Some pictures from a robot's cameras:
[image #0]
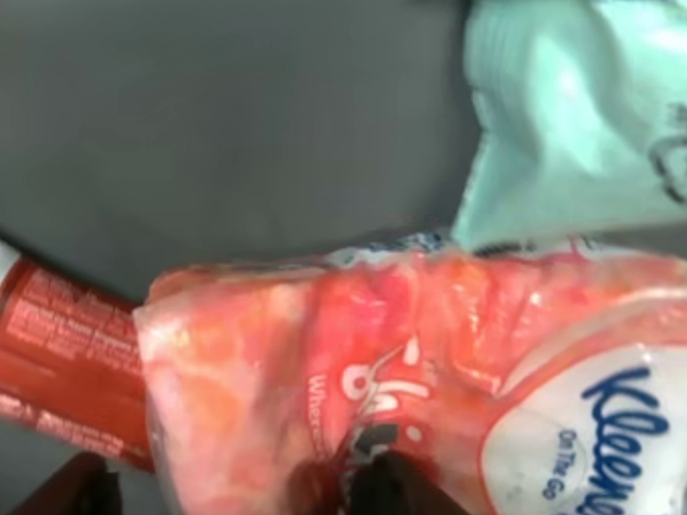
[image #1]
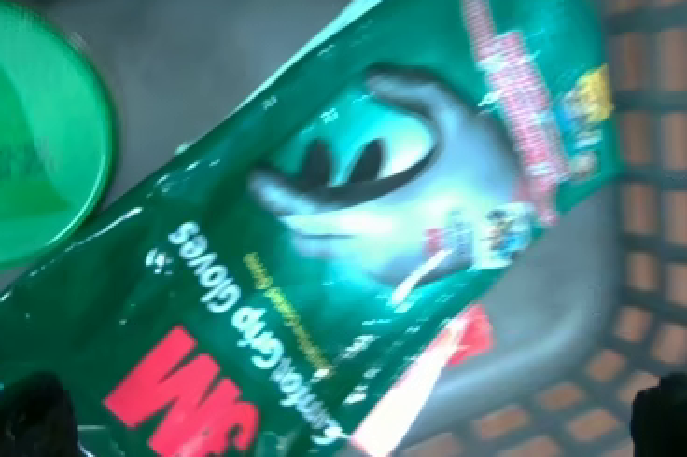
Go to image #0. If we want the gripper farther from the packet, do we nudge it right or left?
left

